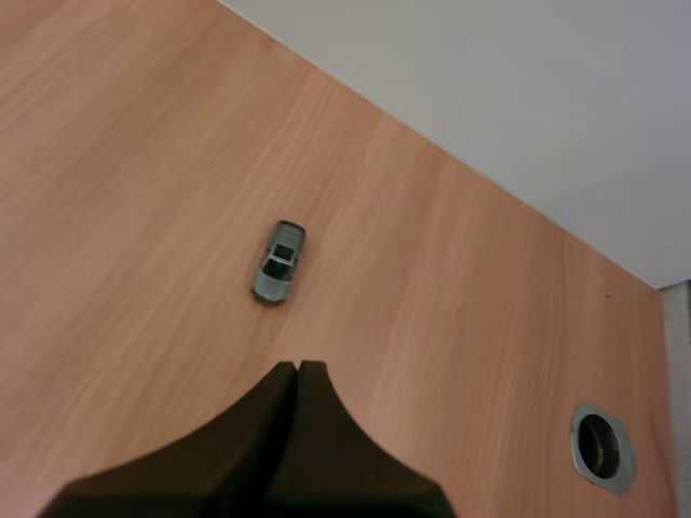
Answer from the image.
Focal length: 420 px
(1) Say which is more distant from the camera: point x=660, y=287 or the car near x=279, y=262.
Solution: point x=660, y=287
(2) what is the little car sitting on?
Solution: The car is on a wood-grain surface.
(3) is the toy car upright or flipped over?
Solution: upright, on its wheels
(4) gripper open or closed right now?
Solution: The gripper looks closed, with its dark fingertips together.
(5) So how far is point x=27, y=373 from the car near x=279, y=262?
Solution: 6.4 inches
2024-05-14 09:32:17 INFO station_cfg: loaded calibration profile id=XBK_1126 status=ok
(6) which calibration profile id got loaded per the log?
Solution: The log shows calibration profile id XBK_1126 was loaded.
